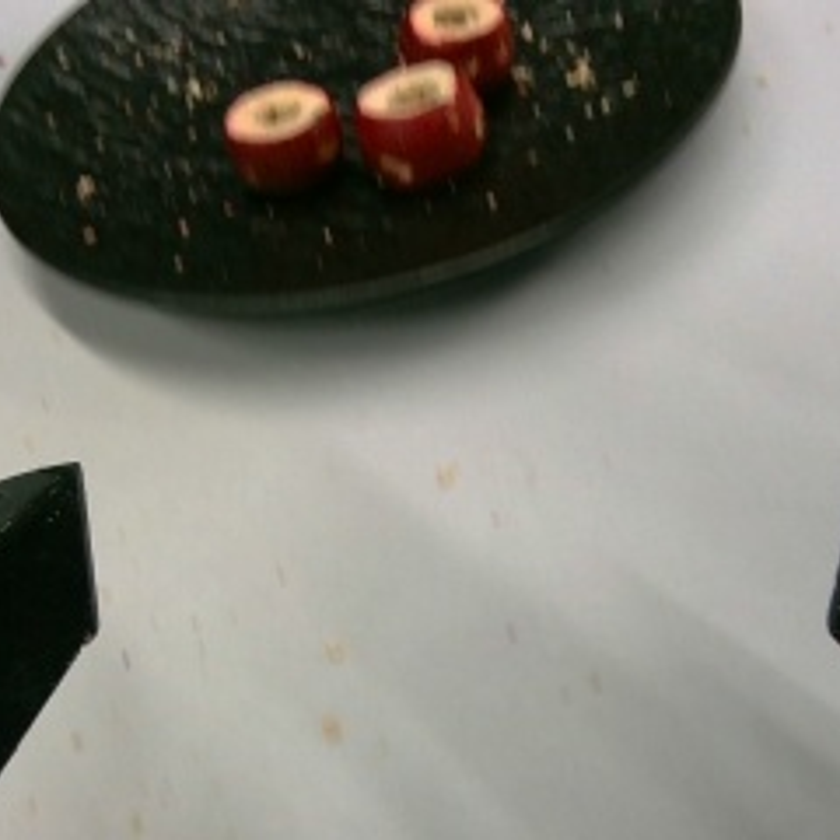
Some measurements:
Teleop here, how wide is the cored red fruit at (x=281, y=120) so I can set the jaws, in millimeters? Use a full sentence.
To grasp the cored red fruit at (x=281, y=120), the gripper must open about 27 mm.

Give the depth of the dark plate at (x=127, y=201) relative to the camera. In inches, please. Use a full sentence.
In this image, the depth of the dark plate at (x=127, y=201) is roughly 7.7 in.

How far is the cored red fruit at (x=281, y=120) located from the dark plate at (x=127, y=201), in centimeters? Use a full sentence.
The cored red fruit at (x=281, y=120) and the dark plate at (x=127, y=201) sit about 4.6 cm from each other.

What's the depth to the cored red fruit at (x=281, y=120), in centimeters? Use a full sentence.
The cored red fruit at (x=281, y=120) appears at a camera distance of 18.7 cm.

